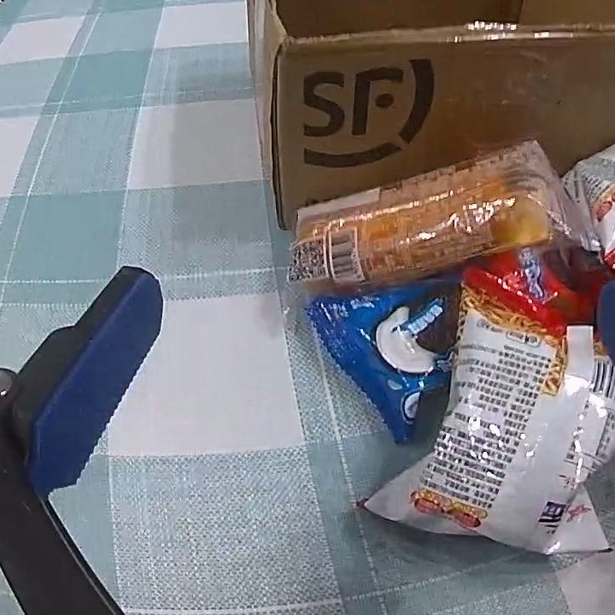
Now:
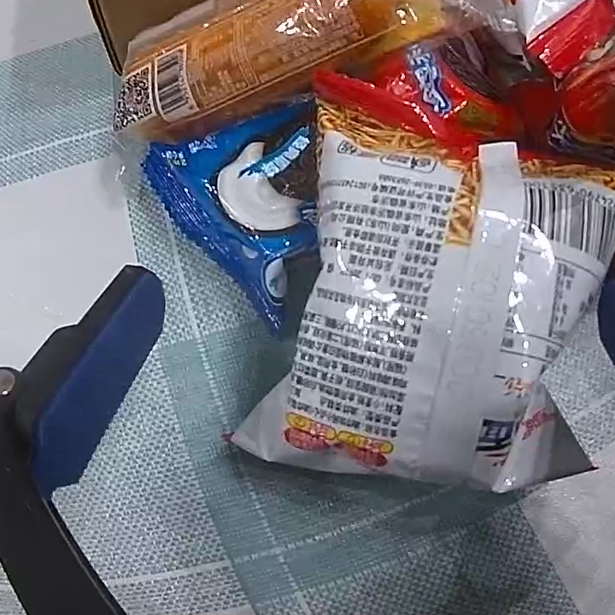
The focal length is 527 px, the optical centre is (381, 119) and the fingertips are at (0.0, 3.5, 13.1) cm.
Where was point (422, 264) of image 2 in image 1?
[525, 404]
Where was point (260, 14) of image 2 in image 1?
[419, 216]
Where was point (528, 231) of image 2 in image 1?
[593, 389]
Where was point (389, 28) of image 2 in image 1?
[514, 241]
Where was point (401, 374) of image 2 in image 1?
[501, 469]
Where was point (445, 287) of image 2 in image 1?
[538, 420]
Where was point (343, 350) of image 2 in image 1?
[467, 452]
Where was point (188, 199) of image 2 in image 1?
[345, 340]
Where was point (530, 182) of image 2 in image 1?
[599, 358]
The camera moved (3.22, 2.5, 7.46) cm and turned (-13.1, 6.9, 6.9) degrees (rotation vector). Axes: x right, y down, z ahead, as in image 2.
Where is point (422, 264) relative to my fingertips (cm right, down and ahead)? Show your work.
Same point in image 1: (525, 404)
Lens distortion: too large to triangulate
Depth ≈ 12.1 cm
Right of the camera = (x - centre x) * depth / focal length = (422 - 381) * 12.1 / 527 = 0.9 cm
Down from the camera = (y - centre y) * depth / focal length = (264 - 119) * 12.1 / 527 = 3.3 cm
Offset = (right, down, depth) - fingertips = (0.9, 3.3, 12.1) - (0.0, 3.5, 13.1) = (0.9, -0.2, -1.0) cm
If I closed now, would that point be between the fingertips? yes
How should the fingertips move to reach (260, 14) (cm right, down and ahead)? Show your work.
Same point in image 1: (419, 216)
Lens distortion: small
With the camera's turn undone = (419, 216) rotated by (13.1, -6.9, -6.9) degrees = (359, 93)
Disparity in x = 359 - 260 = 99 px
Pixels from centre = 359 - 381 = -22 px
Depth = (focal length * move right - pixels from centre * move ahead) / disparity = (527 * 3.22 - (-22) * 7.46) / 99 = (1696.94 - (-164.12)) / 99 = 1861.06 / 99 = 18.8 cm
Right of the camera ≈ -4.5 cm
Down from the camera ≈ -3.8 cm
Offset = (right, down, depth) - fingertips = (-4.5, -3.8, 18.8) - (0.0, 3.5, 13.1) = (-4.5, -7.3, 5.7) cm
If I closed now, would that point be between the fingertips? no
